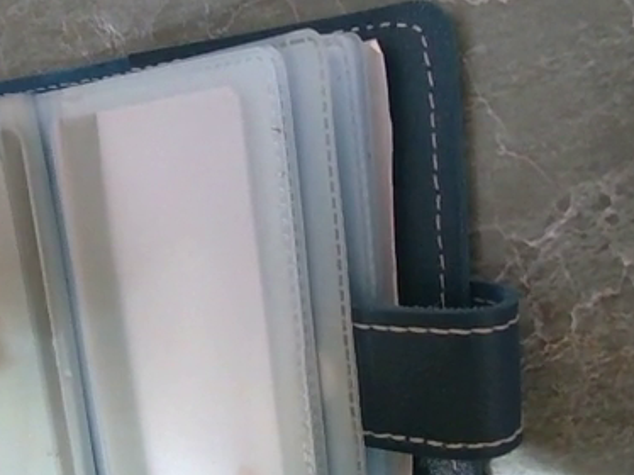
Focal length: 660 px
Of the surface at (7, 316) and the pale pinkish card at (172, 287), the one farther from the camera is the surface at (7, 316).
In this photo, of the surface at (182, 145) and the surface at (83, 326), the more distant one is the surface at (83, 326).
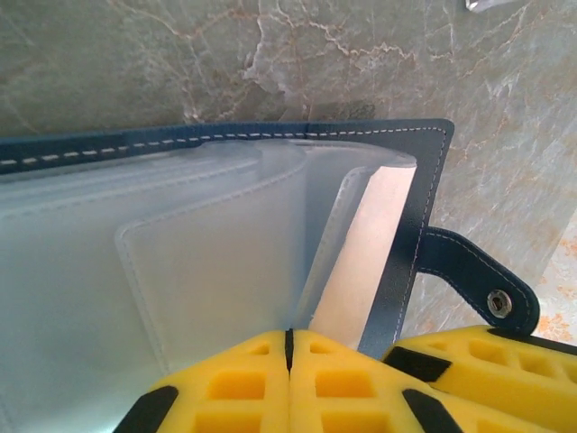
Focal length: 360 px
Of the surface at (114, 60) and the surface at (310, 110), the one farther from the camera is the surface at (310, 110).
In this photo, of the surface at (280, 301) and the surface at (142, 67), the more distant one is the surface at (280, 301).
